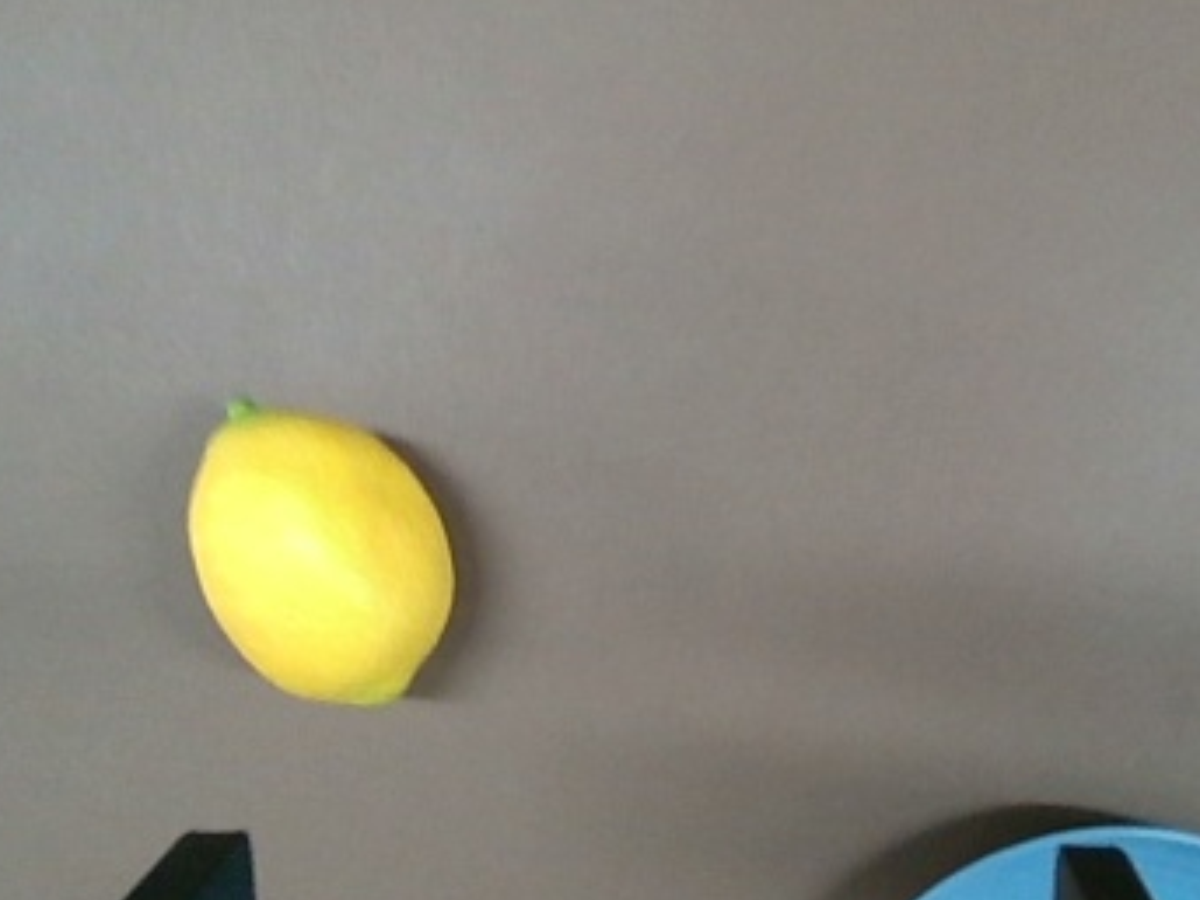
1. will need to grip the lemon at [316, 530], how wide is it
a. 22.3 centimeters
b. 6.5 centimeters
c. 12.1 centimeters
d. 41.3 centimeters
b
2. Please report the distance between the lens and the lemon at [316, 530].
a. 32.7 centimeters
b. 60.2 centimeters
a
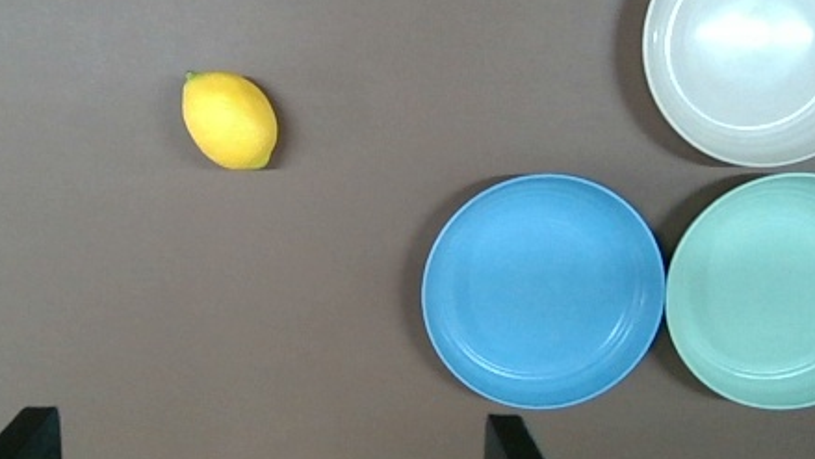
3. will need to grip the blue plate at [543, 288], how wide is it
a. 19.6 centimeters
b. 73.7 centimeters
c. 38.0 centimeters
a
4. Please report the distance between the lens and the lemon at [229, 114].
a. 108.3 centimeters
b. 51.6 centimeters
b
